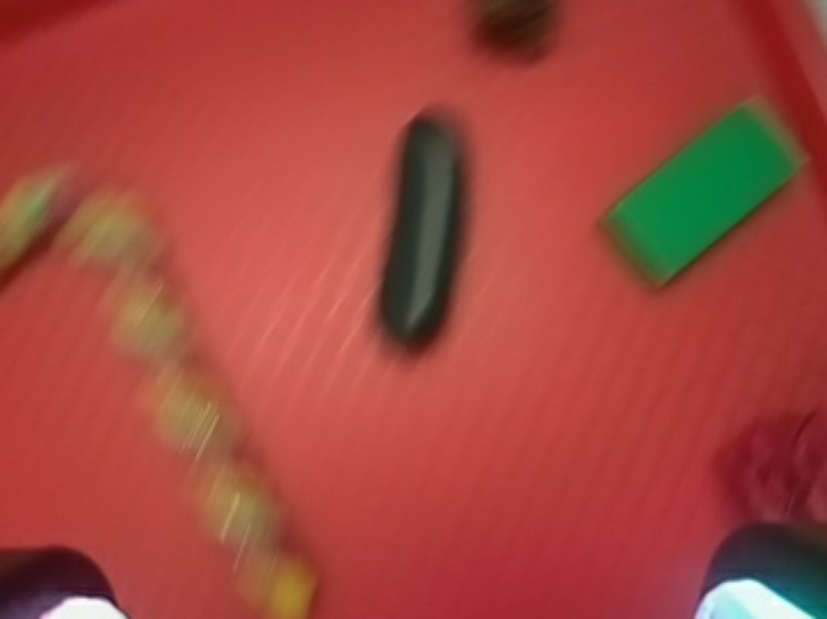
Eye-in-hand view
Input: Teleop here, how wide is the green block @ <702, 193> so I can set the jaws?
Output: 30 millimeters.
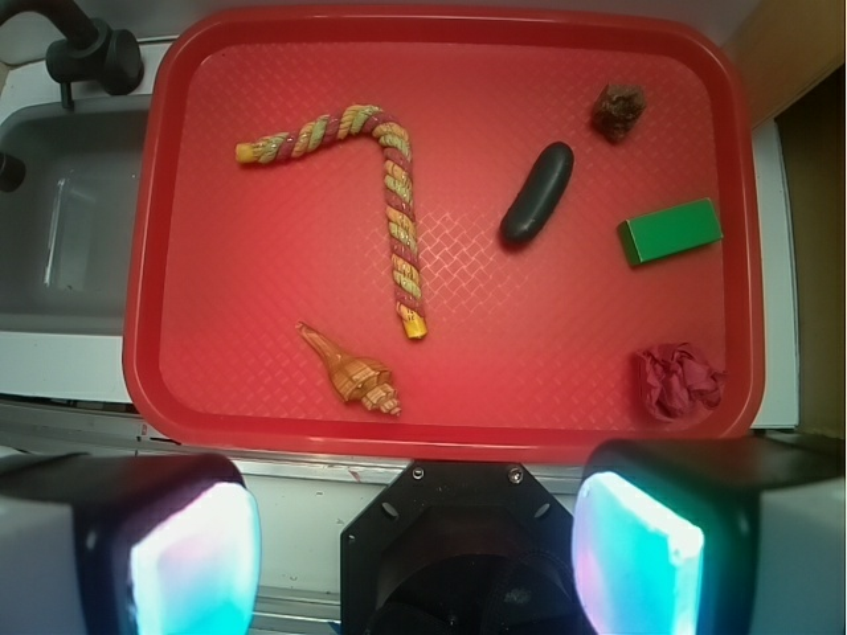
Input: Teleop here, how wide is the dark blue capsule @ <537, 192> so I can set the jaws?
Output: 25 millimeters.
